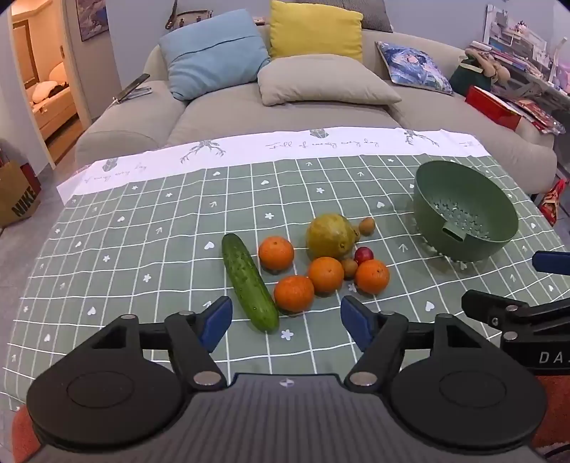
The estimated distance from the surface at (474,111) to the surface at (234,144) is 1019 mm.
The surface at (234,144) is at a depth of 604 mm.
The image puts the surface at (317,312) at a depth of 310 mm.
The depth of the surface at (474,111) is 838 mm.
